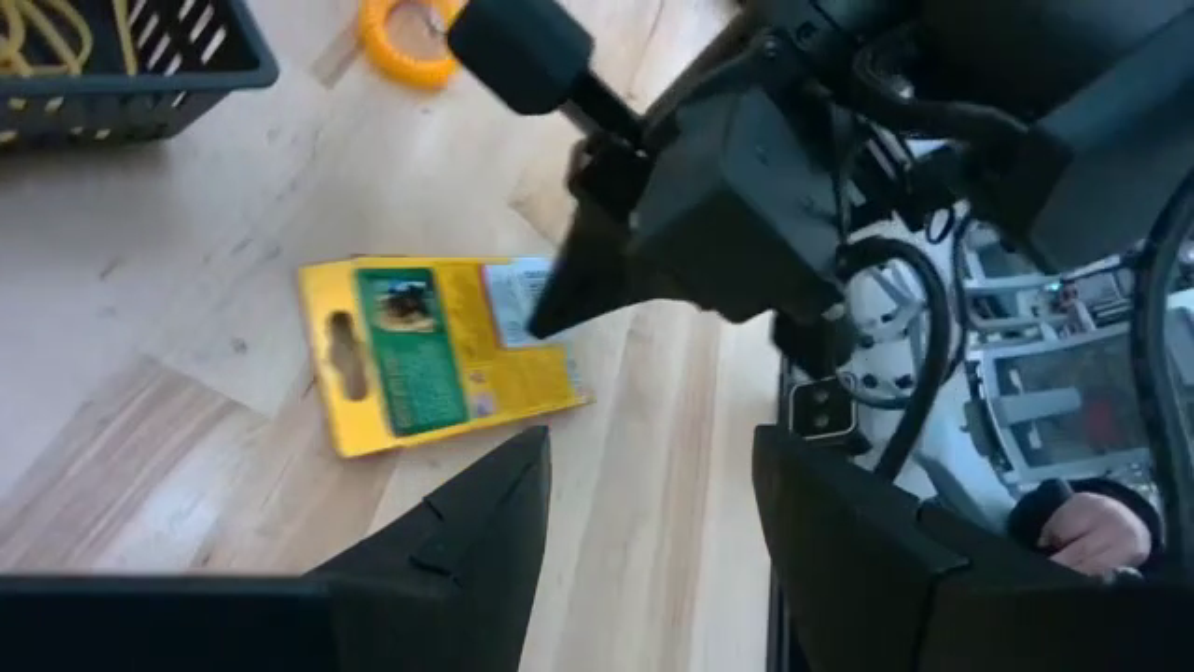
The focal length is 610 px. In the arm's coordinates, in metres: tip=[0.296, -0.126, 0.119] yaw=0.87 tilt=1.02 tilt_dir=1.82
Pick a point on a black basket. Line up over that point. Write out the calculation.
Black basket: at (206, 56)
Where the gripper would land: (352, 520)
Error right in the picture ≈ -0.079 m
Error up in the picture ≈ 0.122 m
Picture right, in the arm's axes = (cos(yaw), sin(yaw)) = (cos(0.87), sin(0.87)) = (0.645, 0.764)
Picture up, in the arm's axes = (-sin(yaw), cos(yaw)) = (-0.764, 0.645)
Move = error right × picture right + error up × picture up = -0.079 × (0.645, 0.764) + 0.122 × (-0.764, 0.645) = (-0.144, 0.018) m
New position = tip + move = (0.296, -0.126) + (-0.144, 0.018) = (0.152, -0.108) m
Distance to move = √((-0.144)² + 0.018²) = 0.145 m
Lined up already (within 0.02 m)? 0.145 ≥ 0.02, so no
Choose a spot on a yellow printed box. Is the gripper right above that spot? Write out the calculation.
Yellow printed box: at (433, 364)
Where the gripper would land: (352, 520)
Error right in the picture ≈ 0.018 m
Error up in the picture ≈ 0.057 m
Picture right, in the arm's axes = (cos(yaw), sin(yaw)) = (cos(0.87), sin(0.87)) = (0.645, 0.764)
Picture up, in the arm's axes = (-sin(yaw), cos(yaw)) = (-0.764, 0.645)
Move = error right × picture right + error up × picture up = 0.018 × (0.645, 0.764) + 0.057 × (-0.764, 0.645) = (-0.032, 0.051) m
New position = tip + move = (0.296, -0.126) + (-0.032, 0.051) = (0.264, -0.075) m
Distance to move = √((-0.032)² + 0.051²) = 0.060 m
Lined up (within 0.02 m)? 0.060 ≥ 0.02, so no
